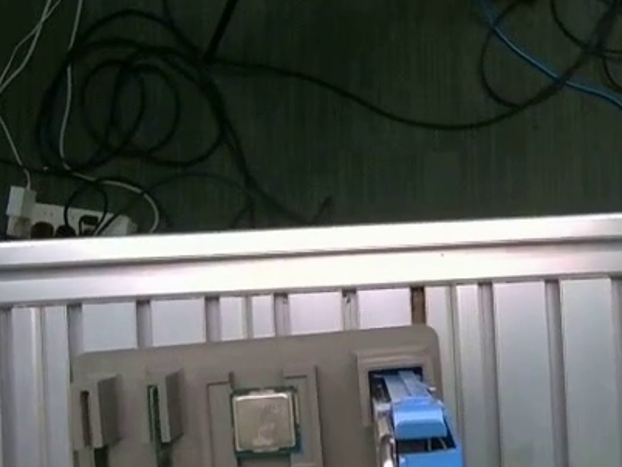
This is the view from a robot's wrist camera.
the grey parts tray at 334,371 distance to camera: 0.340 metres.
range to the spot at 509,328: 0.342 metres.
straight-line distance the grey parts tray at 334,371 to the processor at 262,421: 0.048 metres.
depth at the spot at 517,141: 1.167 metres.
